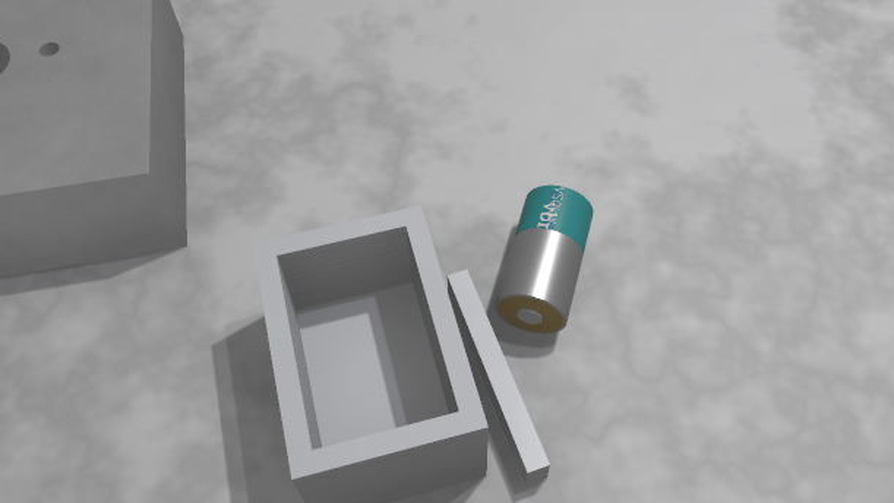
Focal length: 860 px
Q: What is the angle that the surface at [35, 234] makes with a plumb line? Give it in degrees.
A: 0 degrees.
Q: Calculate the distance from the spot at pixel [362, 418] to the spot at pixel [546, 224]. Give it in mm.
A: 117 mm.
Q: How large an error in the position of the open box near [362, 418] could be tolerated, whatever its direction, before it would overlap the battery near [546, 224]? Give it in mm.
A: 23 mm.
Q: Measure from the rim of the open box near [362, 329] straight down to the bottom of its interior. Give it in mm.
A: 47 mm.
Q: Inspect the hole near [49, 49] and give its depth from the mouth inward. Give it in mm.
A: 6 mm.
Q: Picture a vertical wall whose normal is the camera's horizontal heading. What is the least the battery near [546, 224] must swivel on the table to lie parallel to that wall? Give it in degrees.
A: 74 degrees.
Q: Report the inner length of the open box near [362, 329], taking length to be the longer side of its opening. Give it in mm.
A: 85 mm.
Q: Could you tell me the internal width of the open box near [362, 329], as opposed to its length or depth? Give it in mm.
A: 54 mm.
